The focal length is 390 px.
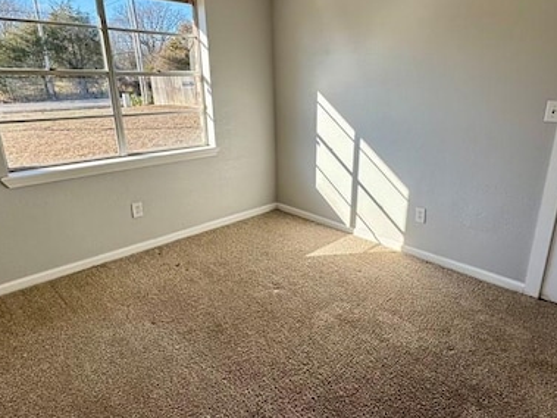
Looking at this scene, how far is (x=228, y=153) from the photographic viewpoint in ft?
12.0

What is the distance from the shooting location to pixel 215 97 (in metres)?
3.42

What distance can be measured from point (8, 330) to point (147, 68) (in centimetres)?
202

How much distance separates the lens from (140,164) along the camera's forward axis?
123 inches

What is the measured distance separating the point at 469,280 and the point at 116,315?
233 cm

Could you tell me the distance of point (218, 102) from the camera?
345cm

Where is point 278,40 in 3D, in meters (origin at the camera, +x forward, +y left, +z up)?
(3.63, -0.02, 1.58)

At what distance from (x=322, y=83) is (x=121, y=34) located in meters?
1.60

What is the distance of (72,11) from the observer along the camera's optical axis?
2700mm

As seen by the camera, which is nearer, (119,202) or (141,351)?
(141,351)

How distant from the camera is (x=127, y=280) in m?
2.83

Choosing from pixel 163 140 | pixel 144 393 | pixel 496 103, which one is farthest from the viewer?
pixel 163 140

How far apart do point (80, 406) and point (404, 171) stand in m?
2.48

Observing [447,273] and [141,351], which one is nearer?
[141,351]

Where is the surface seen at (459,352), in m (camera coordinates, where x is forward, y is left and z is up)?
(1.95, -0.95, -0.74)

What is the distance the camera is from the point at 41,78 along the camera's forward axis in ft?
8.70

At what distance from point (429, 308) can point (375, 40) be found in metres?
1.97

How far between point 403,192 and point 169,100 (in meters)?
2.06

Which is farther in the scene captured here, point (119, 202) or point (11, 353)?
point (119, 202)

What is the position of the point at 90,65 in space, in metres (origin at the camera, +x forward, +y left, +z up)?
(2.83, 1.30, 1.01)

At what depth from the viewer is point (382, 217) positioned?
3.20 meters

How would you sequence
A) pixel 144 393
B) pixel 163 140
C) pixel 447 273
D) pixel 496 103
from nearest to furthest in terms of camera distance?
pixel 144 393 → pixel 496 103 → pixel 447 273 → pixel 163 140

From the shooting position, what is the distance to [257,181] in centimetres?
399
